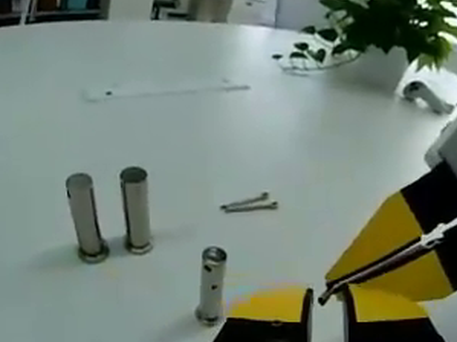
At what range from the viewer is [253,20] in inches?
125.57

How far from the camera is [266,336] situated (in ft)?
0.26

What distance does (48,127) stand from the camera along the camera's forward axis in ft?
1.17

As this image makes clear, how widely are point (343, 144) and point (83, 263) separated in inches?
14.74

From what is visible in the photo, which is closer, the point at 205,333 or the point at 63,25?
the point at 205,333

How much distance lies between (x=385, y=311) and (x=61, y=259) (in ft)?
0.73

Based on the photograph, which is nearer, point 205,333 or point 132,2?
point 205,333

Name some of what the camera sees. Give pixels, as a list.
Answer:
- thin cotter pin [329, 293]

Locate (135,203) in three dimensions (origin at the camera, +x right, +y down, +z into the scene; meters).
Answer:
(-0.065, 0.022, 0.215)

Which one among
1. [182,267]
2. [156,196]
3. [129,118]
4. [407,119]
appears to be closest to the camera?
[182,267]

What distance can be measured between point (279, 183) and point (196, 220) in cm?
10.7

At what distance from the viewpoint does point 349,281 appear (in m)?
0.12

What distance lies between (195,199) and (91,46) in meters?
0.55

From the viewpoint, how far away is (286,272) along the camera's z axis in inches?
9.52

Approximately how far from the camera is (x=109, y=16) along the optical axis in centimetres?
244.3

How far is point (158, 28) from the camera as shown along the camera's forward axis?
0.90 meters

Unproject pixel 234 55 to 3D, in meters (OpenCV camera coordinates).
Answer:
(0.006, -0.279, 0.760)

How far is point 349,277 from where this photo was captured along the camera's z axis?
122mm
